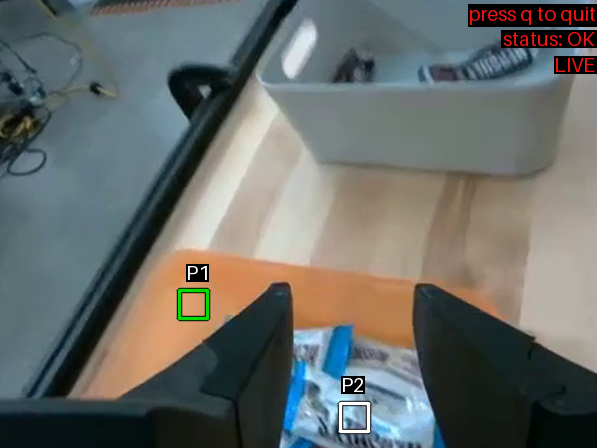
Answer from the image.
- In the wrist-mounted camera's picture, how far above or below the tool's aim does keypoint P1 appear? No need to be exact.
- Down 8 cm.
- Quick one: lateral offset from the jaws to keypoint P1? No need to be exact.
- Left 8 cm.
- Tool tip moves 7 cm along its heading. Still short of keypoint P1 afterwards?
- Yes.
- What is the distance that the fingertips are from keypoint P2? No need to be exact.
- 12 cm.
